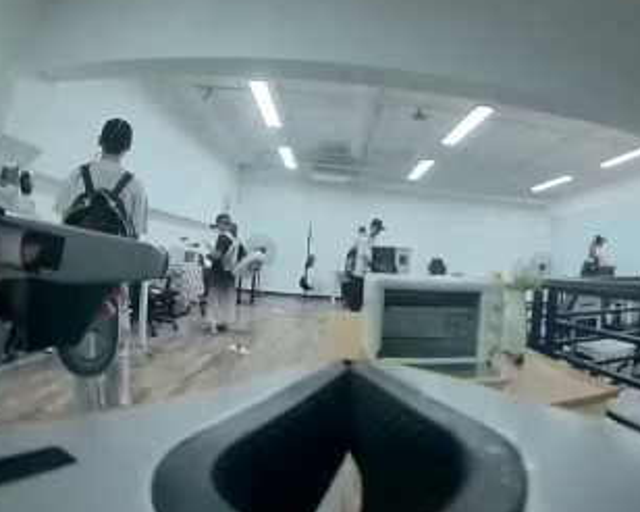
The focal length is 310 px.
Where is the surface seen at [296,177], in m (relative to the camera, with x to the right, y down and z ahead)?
(-0.445, -1.389, 5.514)

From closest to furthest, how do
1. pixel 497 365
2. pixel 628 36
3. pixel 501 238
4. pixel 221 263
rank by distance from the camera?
pixel 497 365 → pixel 628 36 → pixel 221 263 → pixel 501 238

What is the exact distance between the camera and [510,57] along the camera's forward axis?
1511mm

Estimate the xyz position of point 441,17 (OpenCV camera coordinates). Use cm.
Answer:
(74.3, -148.0, 152.1)

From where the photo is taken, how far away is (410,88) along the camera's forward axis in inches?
68.40

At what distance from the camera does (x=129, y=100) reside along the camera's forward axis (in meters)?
2.976

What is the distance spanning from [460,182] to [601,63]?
11.828ft

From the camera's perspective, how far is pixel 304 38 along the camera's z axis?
1587mm

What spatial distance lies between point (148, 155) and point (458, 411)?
4252 mm

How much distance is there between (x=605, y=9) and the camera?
4.463 ft

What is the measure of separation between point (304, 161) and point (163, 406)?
18.281ft

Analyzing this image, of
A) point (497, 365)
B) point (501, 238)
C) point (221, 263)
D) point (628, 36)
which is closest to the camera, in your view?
point (497, 365)

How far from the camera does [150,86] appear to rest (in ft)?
10.555

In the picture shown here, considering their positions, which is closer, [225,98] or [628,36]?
[628,36]

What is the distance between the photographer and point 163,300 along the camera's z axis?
3.979 metres

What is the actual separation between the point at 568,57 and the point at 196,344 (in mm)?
4309

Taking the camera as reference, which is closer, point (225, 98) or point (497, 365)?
point (497, 365)

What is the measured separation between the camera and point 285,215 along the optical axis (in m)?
5.575

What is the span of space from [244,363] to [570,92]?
11.610 ft

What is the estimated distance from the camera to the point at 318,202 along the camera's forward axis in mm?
5505

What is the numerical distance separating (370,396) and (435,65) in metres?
1.973

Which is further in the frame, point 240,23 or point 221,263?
point 221,263

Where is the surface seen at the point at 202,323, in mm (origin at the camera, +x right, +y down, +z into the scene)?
(-1623, 953, 4302)
